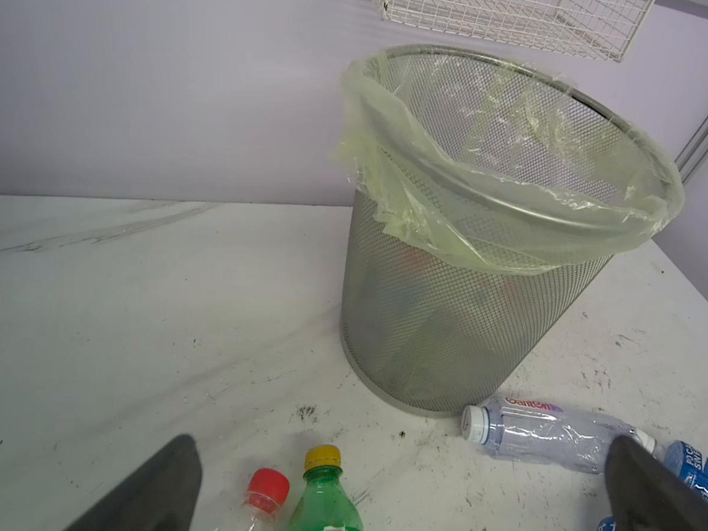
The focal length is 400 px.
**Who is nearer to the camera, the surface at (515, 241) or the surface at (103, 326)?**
the surface at (515, 241)

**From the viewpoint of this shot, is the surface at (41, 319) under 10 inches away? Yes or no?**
no

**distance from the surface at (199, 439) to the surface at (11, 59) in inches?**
about 17.1 inches

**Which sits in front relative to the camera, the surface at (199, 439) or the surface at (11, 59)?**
the surface at (199, 439)

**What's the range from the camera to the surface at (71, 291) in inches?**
about 18.9 inches

